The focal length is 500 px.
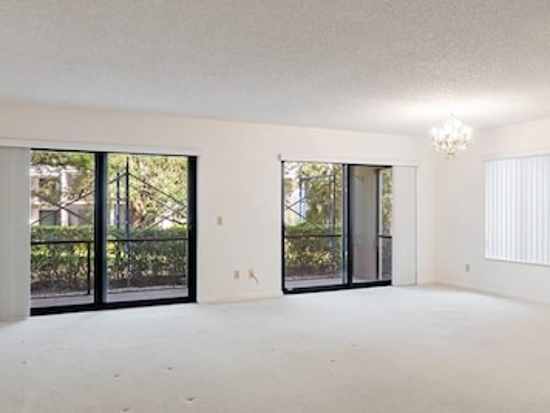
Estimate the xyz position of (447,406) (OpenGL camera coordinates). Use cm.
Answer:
(105, -121, -305)

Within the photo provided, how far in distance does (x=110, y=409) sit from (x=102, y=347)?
1407mm

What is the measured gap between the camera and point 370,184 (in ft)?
25.7

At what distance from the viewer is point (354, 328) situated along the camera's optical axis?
502 centimetres

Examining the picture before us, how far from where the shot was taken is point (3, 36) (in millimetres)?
3350

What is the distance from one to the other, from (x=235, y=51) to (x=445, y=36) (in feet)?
4.78

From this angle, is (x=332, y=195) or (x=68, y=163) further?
(x=332, y=195)

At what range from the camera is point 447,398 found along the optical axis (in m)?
3.17

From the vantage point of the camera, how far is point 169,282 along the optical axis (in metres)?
6.36

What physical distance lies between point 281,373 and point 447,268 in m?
5.03

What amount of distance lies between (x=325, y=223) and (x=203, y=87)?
342cm

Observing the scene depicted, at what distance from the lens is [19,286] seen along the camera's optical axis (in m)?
5.43

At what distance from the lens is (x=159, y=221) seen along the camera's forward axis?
6.26 m

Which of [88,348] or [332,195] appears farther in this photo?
[332,195]

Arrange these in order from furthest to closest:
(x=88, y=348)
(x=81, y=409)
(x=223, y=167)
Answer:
1. (x=223, y=167)
2. (x=88, y=348)
3. (x=81, y=409)

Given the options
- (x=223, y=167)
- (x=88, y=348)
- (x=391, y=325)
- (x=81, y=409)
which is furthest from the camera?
(x=223, y=167)

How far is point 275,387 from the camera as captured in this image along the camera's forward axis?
337 cm

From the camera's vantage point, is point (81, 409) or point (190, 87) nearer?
point (81, 409)

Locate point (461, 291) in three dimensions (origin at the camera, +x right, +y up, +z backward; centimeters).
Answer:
(268, -122, -720)

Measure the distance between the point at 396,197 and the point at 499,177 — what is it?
1493mm

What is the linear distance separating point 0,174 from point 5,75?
4.89 ft

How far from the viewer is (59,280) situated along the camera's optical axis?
5884mm

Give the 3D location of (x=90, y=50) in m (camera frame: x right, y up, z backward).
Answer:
(-1.34, 1.13, -3.64)
